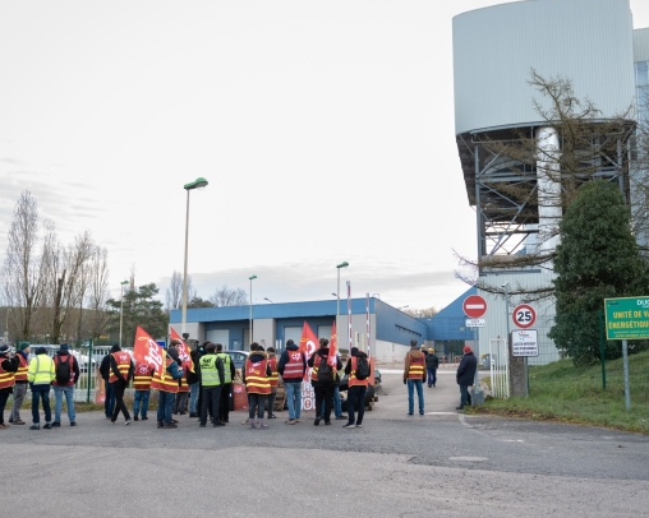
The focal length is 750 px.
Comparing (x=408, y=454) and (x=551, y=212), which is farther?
(x=551, y=212)

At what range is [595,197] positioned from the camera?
86.8 ft

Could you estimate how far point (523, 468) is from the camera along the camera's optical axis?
9914 millimetres

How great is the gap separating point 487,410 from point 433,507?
11.9 meters

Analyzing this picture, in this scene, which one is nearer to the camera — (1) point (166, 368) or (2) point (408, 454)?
(2) point (408, 454)

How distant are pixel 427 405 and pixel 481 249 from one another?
26.5 m

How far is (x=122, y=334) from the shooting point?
77191mm

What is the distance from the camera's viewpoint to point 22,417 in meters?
18.6

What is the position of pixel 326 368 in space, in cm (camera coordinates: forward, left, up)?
(1610, -4, -234)

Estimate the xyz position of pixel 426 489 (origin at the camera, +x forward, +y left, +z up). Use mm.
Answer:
(8424, -1143, -2594)

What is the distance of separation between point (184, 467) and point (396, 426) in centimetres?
666

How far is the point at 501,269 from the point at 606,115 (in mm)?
11957

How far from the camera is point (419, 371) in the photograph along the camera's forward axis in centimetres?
1811

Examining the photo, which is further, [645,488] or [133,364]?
[133,364]

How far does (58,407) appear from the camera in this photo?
1625cm

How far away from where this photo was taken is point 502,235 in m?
47.4

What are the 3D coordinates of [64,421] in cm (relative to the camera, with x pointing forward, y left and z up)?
(1761, 606, -380)

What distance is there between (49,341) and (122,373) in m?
32.2

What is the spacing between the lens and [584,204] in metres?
26.7

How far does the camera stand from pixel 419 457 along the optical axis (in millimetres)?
10944

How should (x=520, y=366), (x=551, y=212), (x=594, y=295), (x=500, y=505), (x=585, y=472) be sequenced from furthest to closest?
(x=551, y=212)
(x=594, y=295)
(x=520, y=366)
(x=585, y=472)
(x=500, y=505)

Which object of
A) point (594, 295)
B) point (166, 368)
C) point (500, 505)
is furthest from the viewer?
point (594, 295)

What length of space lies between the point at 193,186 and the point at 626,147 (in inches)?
806
